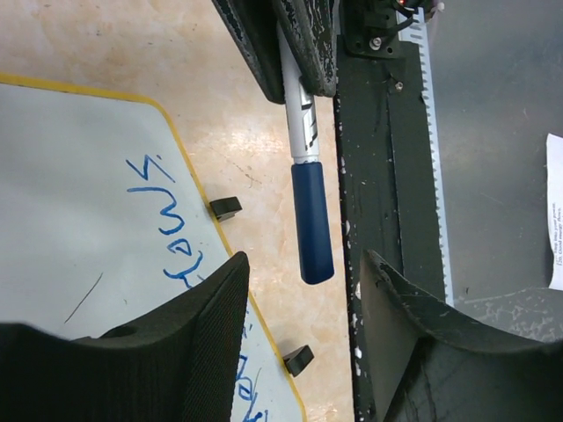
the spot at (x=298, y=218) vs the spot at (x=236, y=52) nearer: the spot at (x=298, y=218)
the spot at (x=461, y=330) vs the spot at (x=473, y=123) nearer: the spot at (x=461, y=330)
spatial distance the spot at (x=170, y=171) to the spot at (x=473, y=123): 14.7 in
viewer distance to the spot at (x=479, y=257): 17.1 in
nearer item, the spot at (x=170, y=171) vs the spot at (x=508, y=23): the spot at (x=170, y=171)
